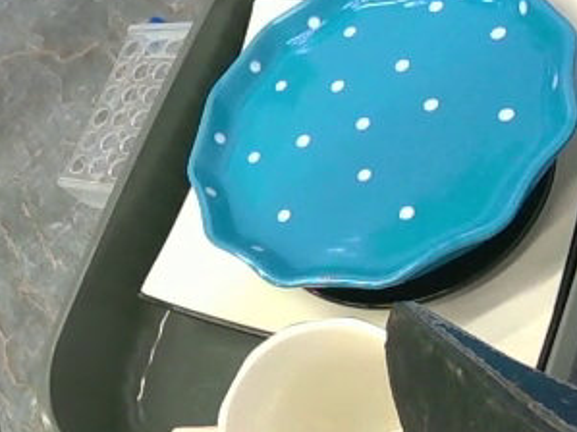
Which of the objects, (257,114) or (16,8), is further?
(16,8)

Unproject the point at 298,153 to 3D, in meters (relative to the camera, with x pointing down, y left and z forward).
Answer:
(-0.033, -0.004, 0.402)

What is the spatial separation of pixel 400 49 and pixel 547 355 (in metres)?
0.176

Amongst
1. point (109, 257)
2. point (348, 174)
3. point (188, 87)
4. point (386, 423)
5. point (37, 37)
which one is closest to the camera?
point (386, 423)

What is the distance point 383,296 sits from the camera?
351 mm

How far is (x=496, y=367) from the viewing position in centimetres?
11.0

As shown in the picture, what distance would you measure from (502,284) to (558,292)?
0.024m

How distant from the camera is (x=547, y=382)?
4.15 inches

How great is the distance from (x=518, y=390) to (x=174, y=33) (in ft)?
1.503

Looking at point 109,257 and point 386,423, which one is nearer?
point 386,423

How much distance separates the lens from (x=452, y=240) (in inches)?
12.60

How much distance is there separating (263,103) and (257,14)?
0.258 ft

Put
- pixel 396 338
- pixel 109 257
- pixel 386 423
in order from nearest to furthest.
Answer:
1. pixel 396 338
2. pixel 386 423
3. pixel 109 257

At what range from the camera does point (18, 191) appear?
569mm

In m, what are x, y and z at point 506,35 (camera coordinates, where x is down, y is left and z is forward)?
(-0.087, -0.104, 0.380)

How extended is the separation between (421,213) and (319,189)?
0.057 meters

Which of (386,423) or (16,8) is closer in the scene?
(386,423)

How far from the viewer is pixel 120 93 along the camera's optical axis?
51.9 cm

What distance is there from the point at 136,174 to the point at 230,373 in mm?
126

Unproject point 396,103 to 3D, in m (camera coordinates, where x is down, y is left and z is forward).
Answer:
(-0.057, -0.054, 0.391)

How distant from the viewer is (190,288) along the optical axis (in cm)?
40.7

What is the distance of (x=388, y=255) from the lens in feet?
1.130

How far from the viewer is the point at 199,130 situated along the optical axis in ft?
1.394
